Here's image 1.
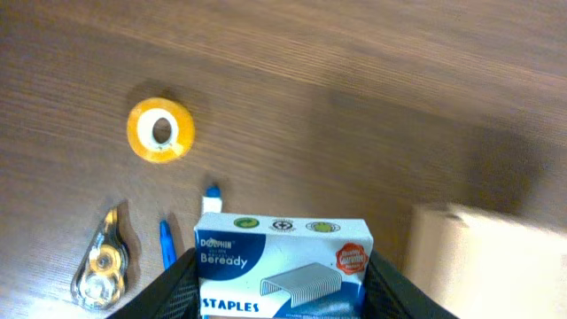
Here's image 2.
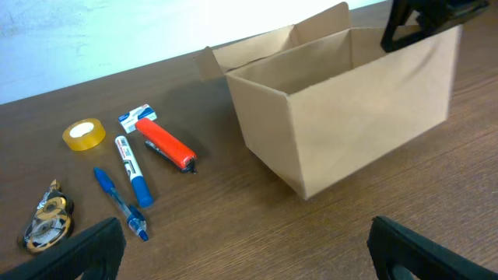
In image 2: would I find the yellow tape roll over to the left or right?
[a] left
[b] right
[a]
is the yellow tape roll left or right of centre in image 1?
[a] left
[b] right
[a]
